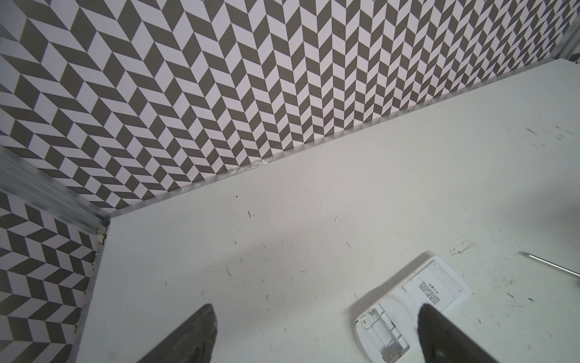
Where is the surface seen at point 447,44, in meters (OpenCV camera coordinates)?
(0.281, -0.294, 0.417)

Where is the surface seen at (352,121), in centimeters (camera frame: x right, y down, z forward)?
(9.7, -16.0, 46.7)

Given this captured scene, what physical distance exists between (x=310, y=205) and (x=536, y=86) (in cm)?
59.5

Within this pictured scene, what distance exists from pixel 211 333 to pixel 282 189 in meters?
0.296

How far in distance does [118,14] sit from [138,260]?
1.023ft

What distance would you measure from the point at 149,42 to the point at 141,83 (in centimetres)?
5.6

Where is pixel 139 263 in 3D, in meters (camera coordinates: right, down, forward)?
(-0.269, 0.099, 0.317)

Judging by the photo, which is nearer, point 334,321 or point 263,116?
point 334,321

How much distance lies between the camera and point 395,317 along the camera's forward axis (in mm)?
229

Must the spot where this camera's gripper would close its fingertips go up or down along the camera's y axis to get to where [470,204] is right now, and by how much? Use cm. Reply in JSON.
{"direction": "up", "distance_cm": 4.1}

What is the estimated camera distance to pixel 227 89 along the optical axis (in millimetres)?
338

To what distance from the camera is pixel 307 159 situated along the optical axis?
0.411m

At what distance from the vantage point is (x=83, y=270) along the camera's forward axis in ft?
1.149

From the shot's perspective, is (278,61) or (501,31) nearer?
(278,61)

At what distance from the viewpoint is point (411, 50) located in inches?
15.82

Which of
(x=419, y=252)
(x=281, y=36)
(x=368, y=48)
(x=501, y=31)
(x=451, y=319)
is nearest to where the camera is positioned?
(x=451, y=319)

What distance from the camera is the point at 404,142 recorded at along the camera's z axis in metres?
0.410

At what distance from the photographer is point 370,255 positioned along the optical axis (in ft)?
0.945

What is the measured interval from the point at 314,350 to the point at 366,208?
0.197 m

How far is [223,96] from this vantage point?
1.124 feet

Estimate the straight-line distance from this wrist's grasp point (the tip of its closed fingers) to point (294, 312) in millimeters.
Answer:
185

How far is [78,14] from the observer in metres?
0.237

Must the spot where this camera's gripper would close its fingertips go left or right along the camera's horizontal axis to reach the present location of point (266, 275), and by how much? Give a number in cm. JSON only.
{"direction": "left", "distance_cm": 6.1}

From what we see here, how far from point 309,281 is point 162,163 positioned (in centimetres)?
34.3

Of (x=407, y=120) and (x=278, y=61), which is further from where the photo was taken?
(x=407, y=120)

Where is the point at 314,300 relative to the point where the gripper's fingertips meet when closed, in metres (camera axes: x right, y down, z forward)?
(0.005, 0.074, 0.168)

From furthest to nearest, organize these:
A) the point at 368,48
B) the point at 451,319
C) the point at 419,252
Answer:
the point at 368,48, the point at 419,252, the point at 451,319
